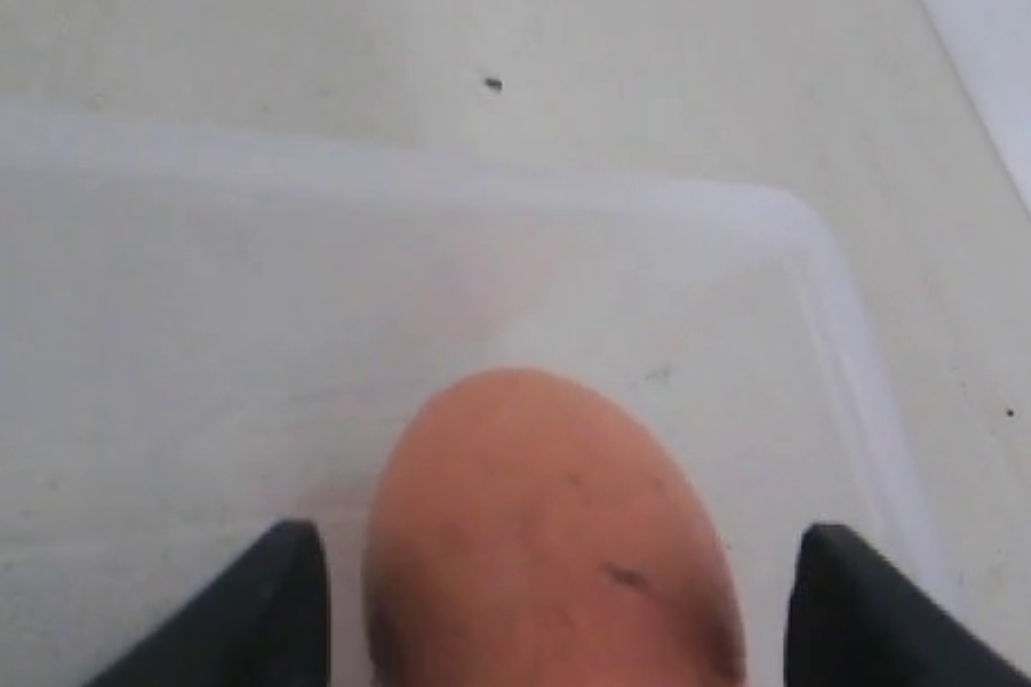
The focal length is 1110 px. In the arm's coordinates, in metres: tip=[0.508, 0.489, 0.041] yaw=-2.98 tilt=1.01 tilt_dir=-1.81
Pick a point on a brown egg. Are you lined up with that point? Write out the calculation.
Brown egg: at (554, 622)
Spot straight below the gripper: (568, 601)
Error right in the picture ≈ -0.008 m
Error up in the picture ≈ -0.006 m
Picture right, in the arm's axes = (cos(yaw), sin(yaw)) = (cos(-2.98), sin(-2.98)) = (-0.987, -0.161)
Picture up, in the arm's axes = (-sin(yaw), cos(yaw)) = (0.161, -0.987)
Move = error right × picture right + error up × picture up = -0.008 × (-0.987, -0.161) + (-0.006) × (0.161, -0.987) = (0.007, 0.007) m
New position = tip + move = (0.508, 0.489) + (0.007, 0.007) = (0.515, 0.496) m
Length of the move = √(0.007² + 0.007²) = 0.010 m
Lined up (within 0.02 m)? 0.010 < 0.02, so yes
